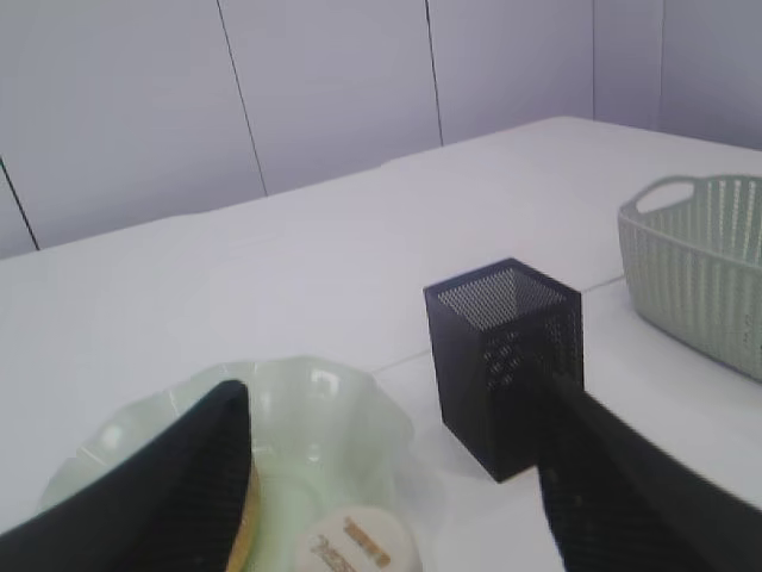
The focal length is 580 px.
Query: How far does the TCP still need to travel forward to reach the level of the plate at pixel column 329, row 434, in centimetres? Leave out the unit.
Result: 23.4
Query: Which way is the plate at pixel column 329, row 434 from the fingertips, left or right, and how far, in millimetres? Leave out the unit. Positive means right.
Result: -40
